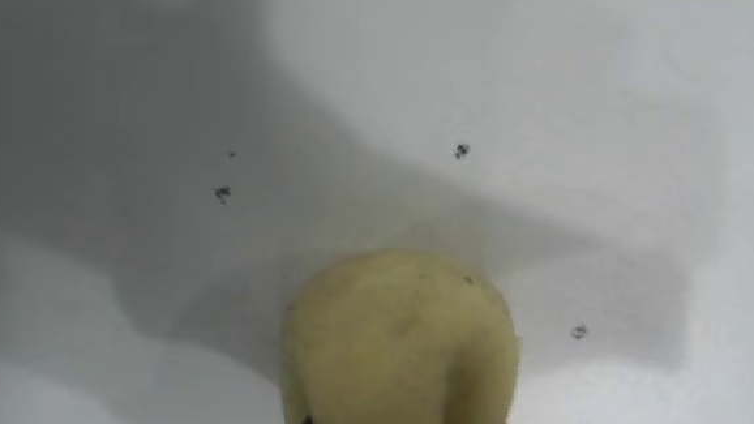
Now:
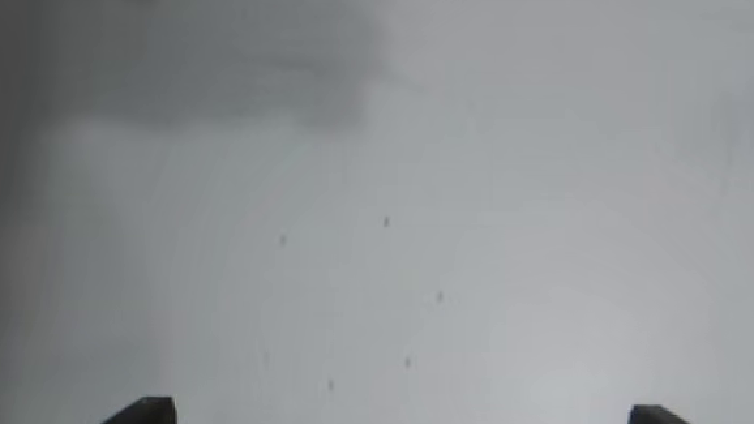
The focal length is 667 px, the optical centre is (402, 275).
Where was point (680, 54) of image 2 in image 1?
out of view
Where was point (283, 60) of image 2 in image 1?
out of view
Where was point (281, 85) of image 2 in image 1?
out of view
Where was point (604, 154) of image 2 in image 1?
out of view
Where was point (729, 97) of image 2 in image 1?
out of view
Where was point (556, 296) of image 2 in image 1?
out of view
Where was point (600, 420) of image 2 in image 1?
out of view
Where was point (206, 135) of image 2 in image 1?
out of view
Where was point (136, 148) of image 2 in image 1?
out of view
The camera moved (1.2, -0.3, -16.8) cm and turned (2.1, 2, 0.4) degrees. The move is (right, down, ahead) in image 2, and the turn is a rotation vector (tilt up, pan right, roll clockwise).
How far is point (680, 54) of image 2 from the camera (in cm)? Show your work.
Same point in image 1: out of view, so can't triangulate
Depth ≈ 29.0 cm
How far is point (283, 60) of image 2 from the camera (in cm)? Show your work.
Same point in image 1: out of view, so can't triangulate
Depth ≈ 28.7 cm
